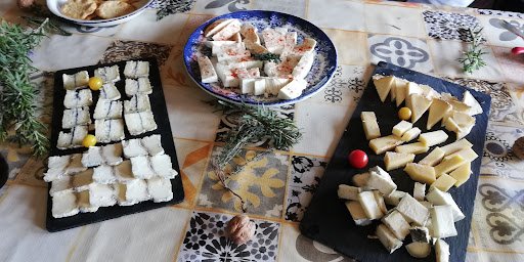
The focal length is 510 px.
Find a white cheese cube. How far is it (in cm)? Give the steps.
Position in the image: (443, 221)
Edges: (440, 206), (445, 236)
Apparent size = √((445 - 440)² + (236 - 206)²) = 30 px
Physical size ≈ 4.1 cm
Distance = focal length · physical size / apparent size = 510 · 4.1 / 30 = 69.7 cm
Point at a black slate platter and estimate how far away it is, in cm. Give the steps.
Position in the image: (161, 130)
Edges: (99, 220), (144, 58)
Apparent size = √((144 - 99)² + (220 - 58)²) = 168 px
Physical size ≈ 25.8 cm
Distance = focal length · physical size / apparent size = 510 · 25.8 / 168 = 78.3 cm
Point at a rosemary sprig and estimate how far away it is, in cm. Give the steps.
Position in the image: (251, 132)
Edges: (211, 164), (277, 116)
Apparent size = √((277 - 211)² + (164 - 116)²) = 82 px
Physical size ≈ 12.6 cm
Distance = focal length · physical size / apparent size = 510 · 12.6 / 82 = 78.4 cm
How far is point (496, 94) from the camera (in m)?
0.895
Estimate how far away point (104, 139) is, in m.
0.767
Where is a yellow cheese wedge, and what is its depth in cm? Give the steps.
Position in the image: (385, 143)
Edges: (369, 146), (401, 139)
Apparent size = √((401 - 369)² + (146 - 139)²) = 33 px
Physical size ≈ 4.9 cm
Distance = focal length · physical size / apparent size = 510 · 4.9 / 33 = 75.7 cm
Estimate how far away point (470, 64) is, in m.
0.935
